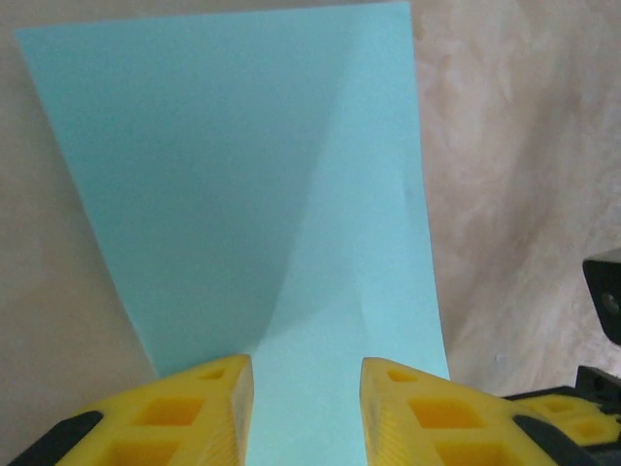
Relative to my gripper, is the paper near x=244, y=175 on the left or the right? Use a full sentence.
Relative to the gripper, the paper near x=244, y=175 is on the left.

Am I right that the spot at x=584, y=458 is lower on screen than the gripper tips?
Yes.

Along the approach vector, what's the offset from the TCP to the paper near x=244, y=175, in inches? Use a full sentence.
In the gripper's forward direction, the gap from the tips to the paper near x=244, y=175 measures 0.9 inches.

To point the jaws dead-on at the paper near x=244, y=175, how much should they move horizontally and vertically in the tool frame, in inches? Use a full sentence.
The in-plane displacement from the gripper axis to the paper near x=244, y=175 amounts to 0.6 inches left and 1.7 inches up.

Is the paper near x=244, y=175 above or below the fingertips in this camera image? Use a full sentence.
In the camera image, the paper near x=244, y=175 is above the fingertips.

